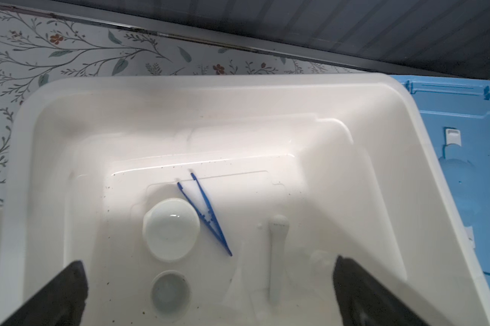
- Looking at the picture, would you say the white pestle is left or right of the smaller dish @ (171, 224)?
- right
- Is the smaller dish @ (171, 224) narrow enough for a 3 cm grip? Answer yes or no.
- no
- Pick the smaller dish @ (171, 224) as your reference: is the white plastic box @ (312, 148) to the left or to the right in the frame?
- right
